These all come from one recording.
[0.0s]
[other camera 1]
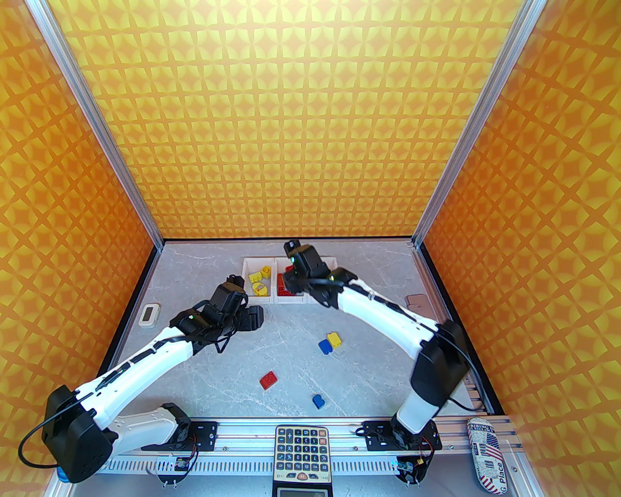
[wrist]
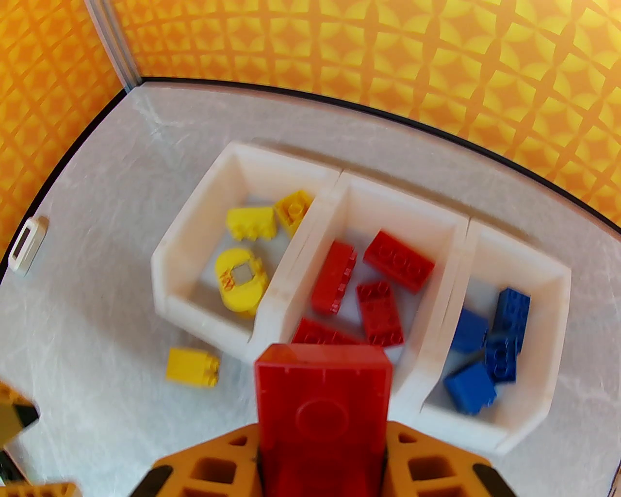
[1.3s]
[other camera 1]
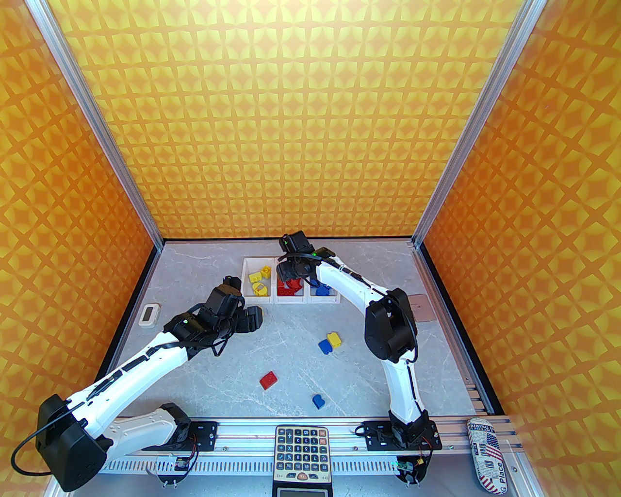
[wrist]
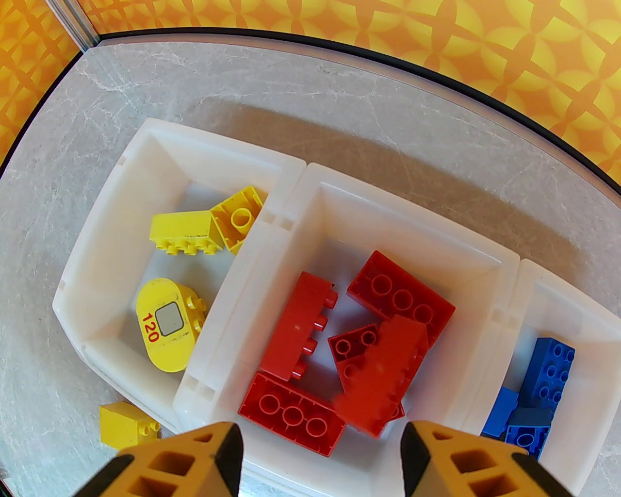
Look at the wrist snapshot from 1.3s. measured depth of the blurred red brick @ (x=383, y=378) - 17.1 centimeters.
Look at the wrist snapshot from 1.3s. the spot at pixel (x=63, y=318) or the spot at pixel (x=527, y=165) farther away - The spot at pixel (x=527, y=165).
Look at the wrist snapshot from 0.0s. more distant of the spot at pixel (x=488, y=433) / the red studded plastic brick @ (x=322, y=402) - The spot at pixel (x=488, y=433).
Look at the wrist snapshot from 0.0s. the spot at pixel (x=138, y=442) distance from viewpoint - 26.7 centimeters.
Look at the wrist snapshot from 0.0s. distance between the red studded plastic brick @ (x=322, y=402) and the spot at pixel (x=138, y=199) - 41.4 centimeters.
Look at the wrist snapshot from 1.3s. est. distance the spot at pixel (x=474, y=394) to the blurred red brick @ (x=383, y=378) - 5.5 centimeters.
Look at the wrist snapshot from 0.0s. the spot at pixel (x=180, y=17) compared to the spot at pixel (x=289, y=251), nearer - The spot at pixel (x=289, y=251).
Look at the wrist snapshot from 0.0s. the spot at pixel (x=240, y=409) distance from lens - 28.2 centimeters.
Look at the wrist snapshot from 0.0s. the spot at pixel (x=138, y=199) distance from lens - 38.6 centimeters.
